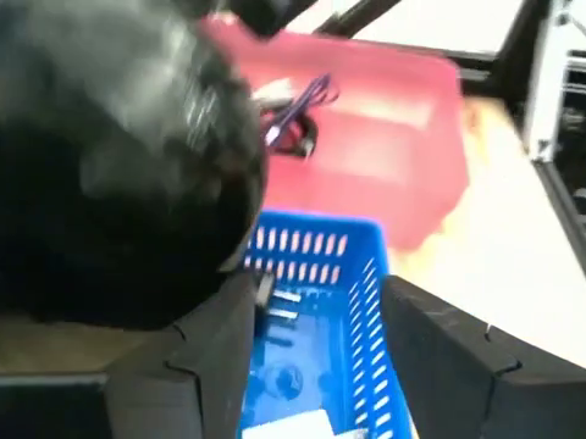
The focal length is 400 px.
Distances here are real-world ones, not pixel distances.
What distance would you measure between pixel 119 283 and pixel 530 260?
0.955 feet

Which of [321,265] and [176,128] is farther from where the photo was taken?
[321,265]

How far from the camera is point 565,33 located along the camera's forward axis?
1.216 ft

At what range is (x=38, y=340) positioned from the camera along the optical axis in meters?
0.213

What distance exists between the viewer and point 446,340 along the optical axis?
7.2cm

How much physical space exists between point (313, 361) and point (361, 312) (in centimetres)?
3.9

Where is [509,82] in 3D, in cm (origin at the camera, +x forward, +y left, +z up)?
(43.0, -23.3, 14.8)

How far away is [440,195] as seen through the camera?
24.5 cm

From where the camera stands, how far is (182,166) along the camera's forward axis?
87 millimetres

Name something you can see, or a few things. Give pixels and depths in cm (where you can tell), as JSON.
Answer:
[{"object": "blue bin", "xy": [318, 234], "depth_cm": 23.1}, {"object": "purple cable", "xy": [302, 100]}]

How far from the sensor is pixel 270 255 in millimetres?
235

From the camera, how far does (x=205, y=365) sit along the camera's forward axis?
0.198 feet

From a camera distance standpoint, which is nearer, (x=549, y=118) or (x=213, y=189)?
(x=213, y=189)

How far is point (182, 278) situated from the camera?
0.101 m

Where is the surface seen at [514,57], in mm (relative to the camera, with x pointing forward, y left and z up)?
(417, -231, 169)

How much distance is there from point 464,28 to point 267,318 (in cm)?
47.4

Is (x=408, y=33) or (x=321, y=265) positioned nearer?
(x=321, y=265)
